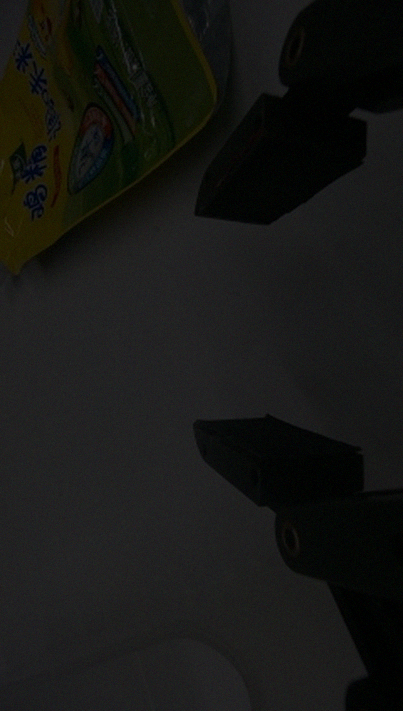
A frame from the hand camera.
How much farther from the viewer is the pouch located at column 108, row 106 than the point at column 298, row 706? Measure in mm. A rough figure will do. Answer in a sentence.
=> Measured from the camera, the pouch located at column 108, row 106 sits behind the point at column 298, row 706 by 33 millimetres.
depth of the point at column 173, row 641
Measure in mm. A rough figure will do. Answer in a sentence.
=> From where the picture was taken, the point at column 173, row 641 is about 152 millimetres away.
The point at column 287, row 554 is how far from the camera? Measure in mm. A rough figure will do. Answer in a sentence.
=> The camera depth at the point at column 287, row 554 is 65 millimetres.
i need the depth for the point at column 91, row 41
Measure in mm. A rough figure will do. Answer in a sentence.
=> By my estimate, the point at column 91, row 41 is 142 millimetres from the camera.
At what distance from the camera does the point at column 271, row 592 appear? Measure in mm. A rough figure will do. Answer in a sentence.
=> The range from the camera to the point at column 271, row 592 is 126 millimetres.
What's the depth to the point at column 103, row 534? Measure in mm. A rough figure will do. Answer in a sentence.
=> Looking through the camera, the point at column 103, row 534 is about 183 millimetres away.
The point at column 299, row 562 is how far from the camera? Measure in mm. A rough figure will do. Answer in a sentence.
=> Along the camera's viewing axis, the point at column 299, row 562 is 62 millimetres out.
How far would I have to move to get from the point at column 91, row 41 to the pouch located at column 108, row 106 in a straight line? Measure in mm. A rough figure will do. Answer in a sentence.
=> distance from the point at column 91, row 41 to the pouch located at column 108, row 106 is roughly 22 millimetres
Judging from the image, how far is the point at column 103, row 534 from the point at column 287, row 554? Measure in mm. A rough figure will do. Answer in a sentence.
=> As the crow flies, the point at column 103, row 534 to the point at column 287, row 554 is 145 millimetres.
